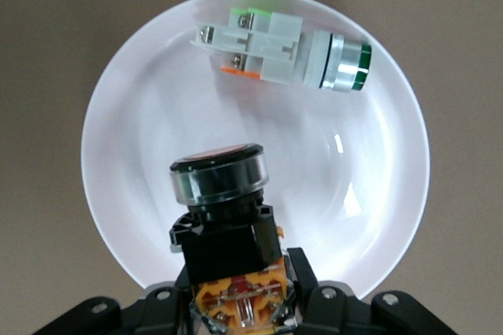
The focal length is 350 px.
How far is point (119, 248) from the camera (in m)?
0.20
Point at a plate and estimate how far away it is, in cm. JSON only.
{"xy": [347, 157], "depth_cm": 19.3}
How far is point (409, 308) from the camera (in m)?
0.10
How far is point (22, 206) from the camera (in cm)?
21.4
